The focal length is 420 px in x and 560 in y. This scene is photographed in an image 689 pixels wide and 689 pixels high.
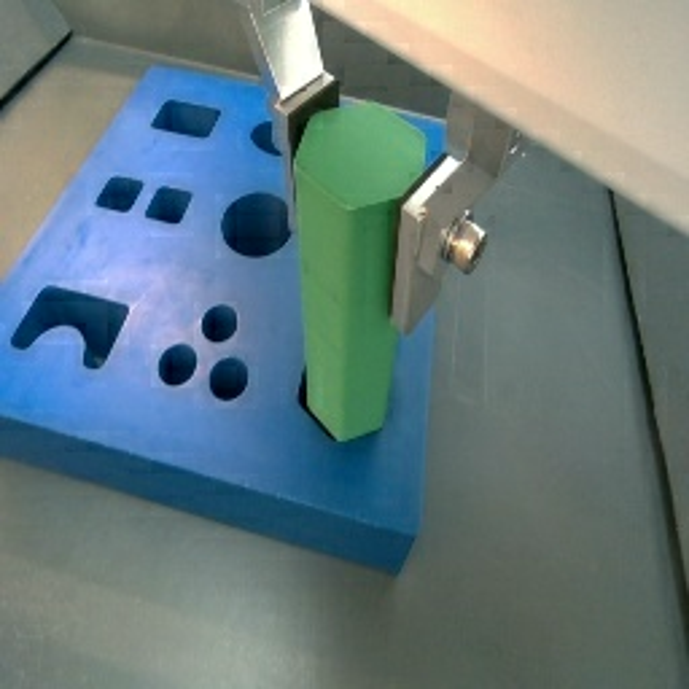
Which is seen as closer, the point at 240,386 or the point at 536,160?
the point at 240,386

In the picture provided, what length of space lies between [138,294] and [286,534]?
121mm

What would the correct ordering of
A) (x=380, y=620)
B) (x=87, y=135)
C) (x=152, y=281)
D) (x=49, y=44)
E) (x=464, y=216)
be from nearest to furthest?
(x=464, y=216), (x=380, y=620), (x=152, y=281), (x=87, y=135), (x=49, y=44)

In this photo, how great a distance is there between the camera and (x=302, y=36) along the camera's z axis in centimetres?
12.2

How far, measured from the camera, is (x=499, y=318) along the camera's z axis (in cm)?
28.9

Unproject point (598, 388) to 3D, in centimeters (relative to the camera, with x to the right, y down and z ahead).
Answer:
(16.8, 2.1, 26.7)

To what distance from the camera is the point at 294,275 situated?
0.759ft

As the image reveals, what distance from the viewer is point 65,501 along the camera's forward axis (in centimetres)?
21.9

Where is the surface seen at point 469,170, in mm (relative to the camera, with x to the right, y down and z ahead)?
(33, -33, 105)

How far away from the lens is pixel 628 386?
0.27 metres

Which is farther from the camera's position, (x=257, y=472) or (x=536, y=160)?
(x=536, y=160)

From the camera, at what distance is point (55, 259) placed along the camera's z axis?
0.752 feet

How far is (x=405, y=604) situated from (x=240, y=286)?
14.8 cm

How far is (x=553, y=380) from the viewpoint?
0.27 metres

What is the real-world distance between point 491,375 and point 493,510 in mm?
67

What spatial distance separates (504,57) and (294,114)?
0.07 metres

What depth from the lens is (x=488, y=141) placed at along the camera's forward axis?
9.9 cm

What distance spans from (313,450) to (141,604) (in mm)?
103

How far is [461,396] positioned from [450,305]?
0.182 ft

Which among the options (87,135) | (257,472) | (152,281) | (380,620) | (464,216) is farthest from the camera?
(87,135)

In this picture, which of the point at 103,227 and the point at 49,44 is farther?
the point at 49,44

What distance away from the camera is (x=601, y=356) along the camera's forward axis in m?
0.28

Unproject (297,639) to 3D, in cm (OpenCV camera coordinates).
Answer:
(-1.9, 10.4, 19.6)
